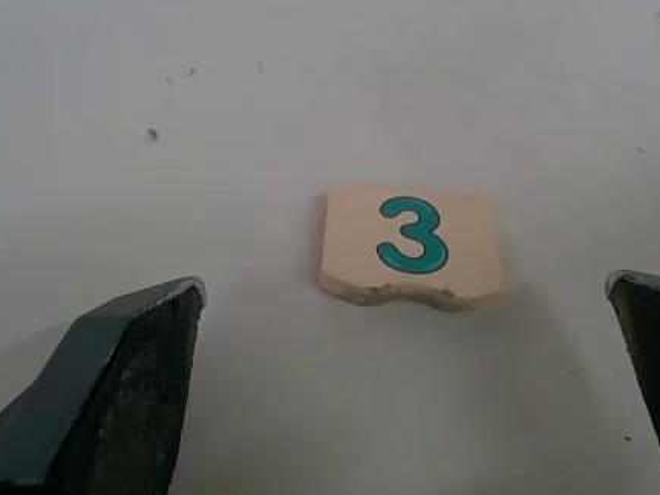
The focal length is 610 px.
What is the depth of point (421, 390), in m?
0.11
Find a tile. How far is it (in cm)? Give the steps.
Location: (398, 244)
Opposite edges: (325, 242), (498, 252)
Size in the image = sqrt((498 - 325)^2 + (252 - 242)^2) = 173 px
Physical size: about 3.6 cm
Depth = focal length * physical size / size in the image = 610 * 3.6 / 173 = 12.7 cm
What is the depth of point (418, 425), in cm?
10.1
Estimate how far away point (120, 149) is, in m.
0.13
